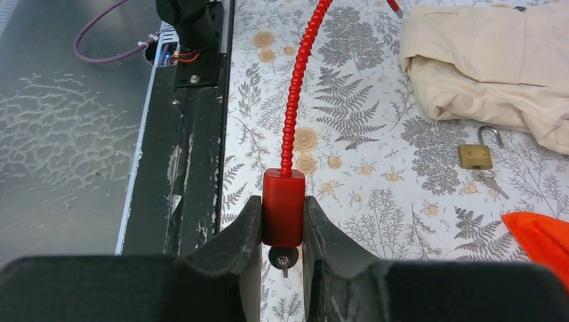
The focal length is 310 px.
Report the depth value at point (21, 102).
530 mm

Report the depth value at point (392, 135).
435 mm

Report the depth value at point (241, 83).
504 mm

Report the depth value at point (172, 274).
40 mm

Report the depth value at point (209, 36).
519 mm

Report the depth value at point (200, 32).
503 mm

